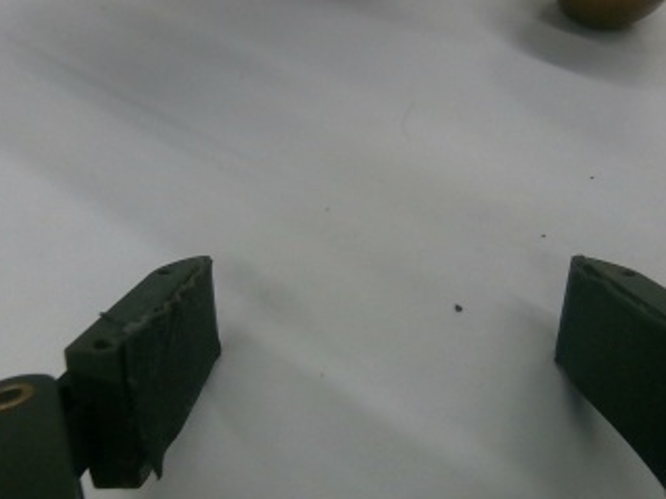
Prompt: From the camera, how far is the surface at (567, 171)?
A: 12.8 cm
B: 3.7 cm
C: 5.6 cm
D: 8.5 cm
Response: A

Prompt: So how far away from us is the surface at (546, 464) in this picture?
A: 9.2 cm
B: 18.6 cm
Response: A

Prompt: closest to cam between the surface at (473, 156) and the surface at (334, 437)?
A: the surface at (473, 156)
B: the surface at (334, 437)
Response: B

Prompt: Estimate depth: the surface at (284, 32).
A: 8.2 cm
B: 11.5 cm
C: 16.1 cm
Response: C

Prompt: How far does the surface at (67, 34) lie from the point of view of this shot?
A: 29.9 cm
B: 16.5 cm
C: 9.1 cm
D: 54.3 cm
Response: B

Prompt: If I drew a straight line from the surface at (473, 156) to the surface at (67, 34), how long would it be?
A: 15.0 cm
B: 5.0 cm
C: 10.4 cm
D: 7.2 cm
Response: A

